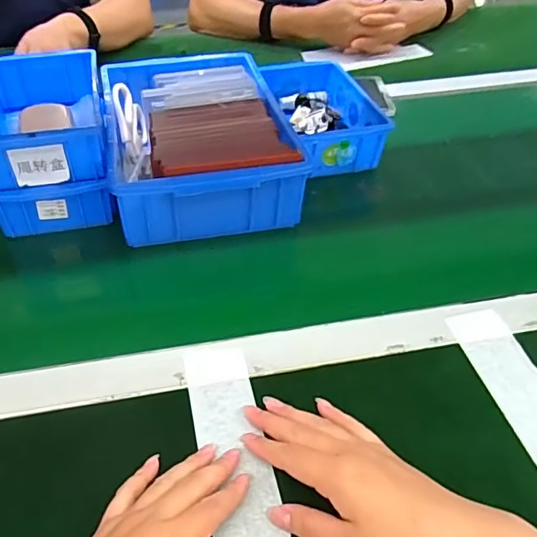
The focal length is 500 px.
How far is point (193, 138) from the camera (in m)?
0.569
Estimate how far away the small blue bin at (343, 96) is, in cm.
67.1
